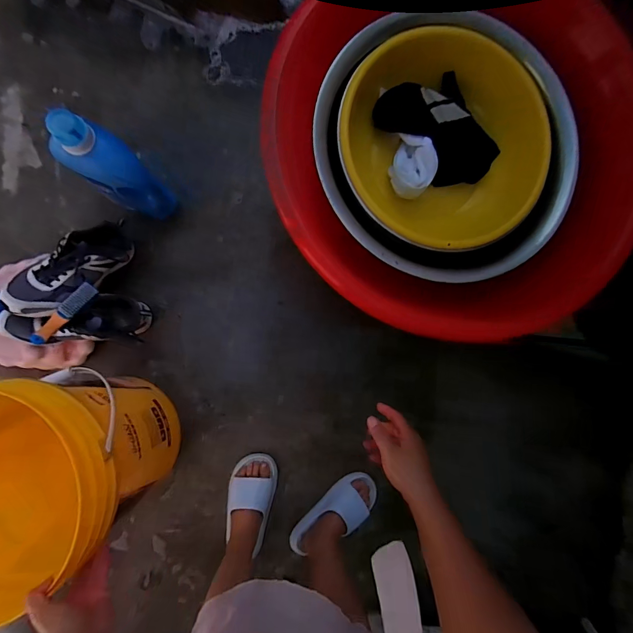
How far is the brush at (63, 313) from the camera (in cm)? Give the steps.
Edge pixels: (32, 344), (92, 285)
Actual size across the line of sight: about 17.5 cm
Size in pixels = sqrt((92 - 32)^2 + (344 - 285)^2) = 84 px
Focal length: about 370 px
Depth = focal length * actual size / size in pixels = 370 * 17.5 / 84 = 77.1 cm
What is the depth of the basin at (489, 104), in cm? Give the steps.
Edge pixels: (444, 25), (444, 251)
Actual size across the line of sight: about 41.0 cm
Size in pixels = 251 - 25 = 226 px
Depth = focal length * actual size / size in pixels = 370 * 41.0 / 226 = 67.1 cm
